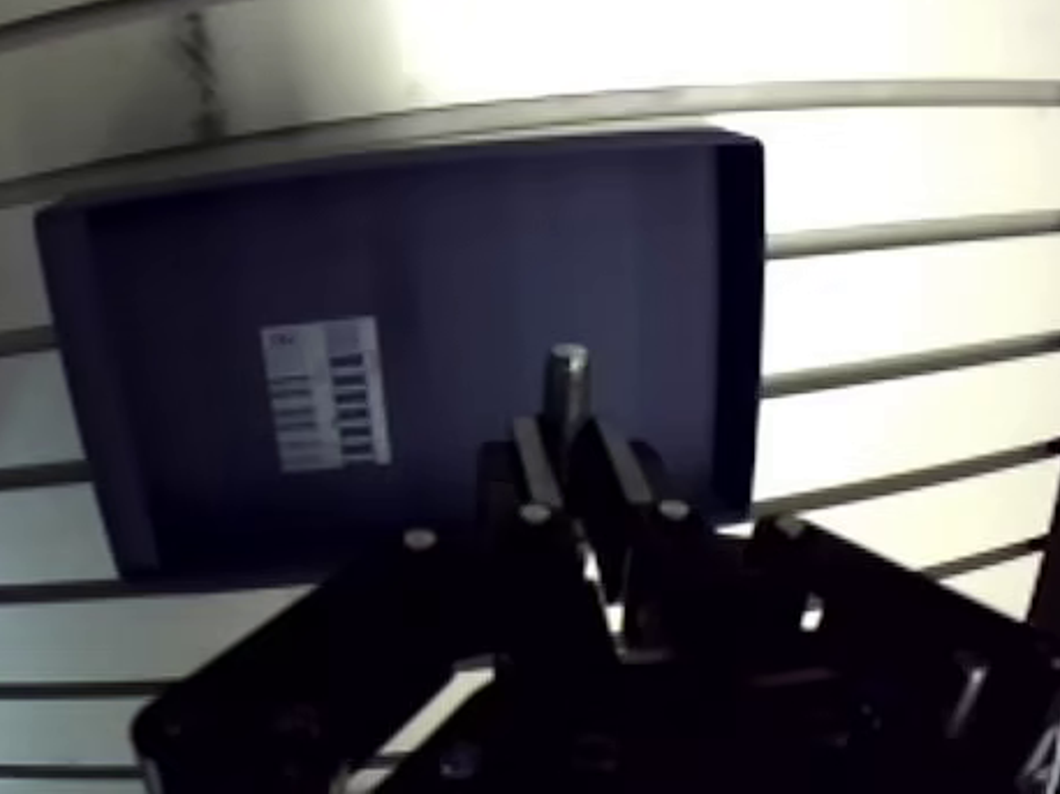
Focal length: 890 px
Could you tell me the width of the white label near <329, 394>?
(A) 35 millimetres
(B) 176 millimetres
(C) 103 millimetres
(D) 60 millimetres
A

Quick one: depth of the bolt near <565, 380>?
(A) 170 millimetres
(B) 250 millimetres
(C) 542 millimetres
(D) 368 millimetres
A

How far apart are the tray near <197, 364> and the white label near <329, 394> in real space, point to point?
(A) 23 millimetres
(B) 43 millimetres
B

